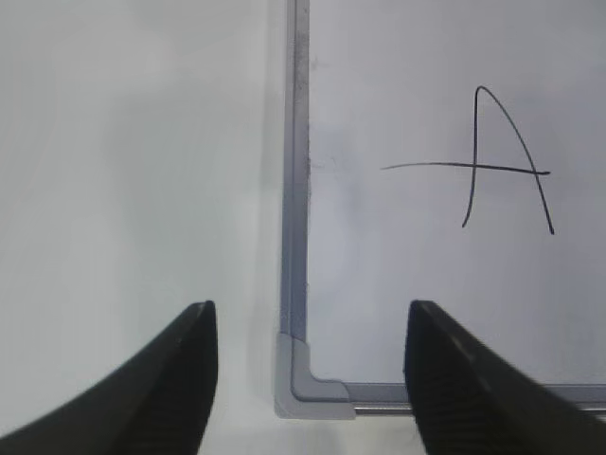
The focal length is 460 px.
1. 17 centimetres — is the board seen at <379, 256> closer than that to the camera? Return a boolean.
false
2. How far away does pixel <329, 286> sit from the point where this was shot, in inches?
I'd estimate 11.7 inches.
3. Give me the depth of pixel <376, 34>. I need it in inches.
Approximately 14.1 inches.
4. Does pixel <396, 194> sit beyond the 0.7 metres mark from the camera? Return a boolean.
false
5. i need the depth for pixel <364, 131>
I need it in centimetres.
Looks like 33.2 centimetres.
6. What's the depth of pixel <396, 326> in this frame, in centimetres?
Its depth is about 29.1 centimetres.
